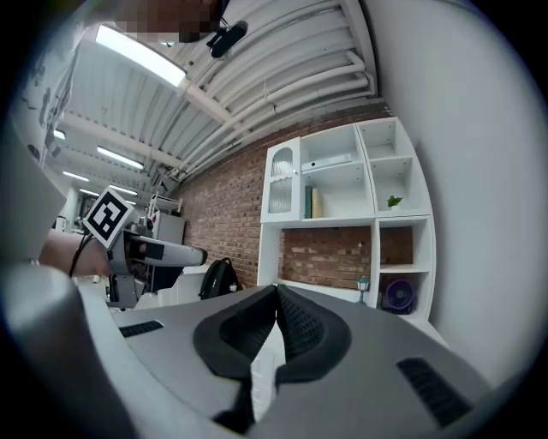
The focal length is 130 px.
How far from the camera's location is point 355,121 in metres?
1.02

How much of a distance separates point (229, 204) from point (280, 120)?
1.31 metres

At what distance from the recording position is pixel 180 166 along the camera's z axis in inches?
95.43

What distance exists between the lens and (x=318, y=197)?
87.4 centimetres

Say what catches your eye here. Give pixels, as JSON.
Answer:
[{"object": "fan", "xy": [396, 296]}]

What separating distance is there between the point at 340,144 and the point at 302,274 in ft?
3.64

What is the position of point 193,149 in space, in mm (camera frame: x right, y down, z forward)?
(-1873, -1628, 2458)

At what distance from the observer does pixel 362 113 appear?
0.99 metres

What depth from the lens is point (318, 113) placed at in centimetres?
126.0

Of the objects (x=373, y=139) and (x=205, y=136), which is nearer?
(x=373, y=139)

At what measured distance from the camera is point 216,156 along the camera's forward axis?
2.07 m

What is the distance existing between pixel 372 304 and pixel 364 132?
1.09m

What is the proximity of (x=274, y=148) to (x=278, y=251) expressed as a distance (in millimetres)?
892

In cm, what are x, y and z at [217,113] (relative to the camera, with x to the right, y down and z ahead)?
(-83.6, -154.7, 146.3)

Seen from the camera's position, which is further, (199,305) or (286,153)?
(286,153)

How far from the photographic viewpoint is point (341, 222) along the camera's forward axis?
738mm

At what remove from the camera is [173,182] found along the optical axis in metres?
3.24

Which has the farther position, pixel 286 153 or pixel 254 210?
pixel 254 210
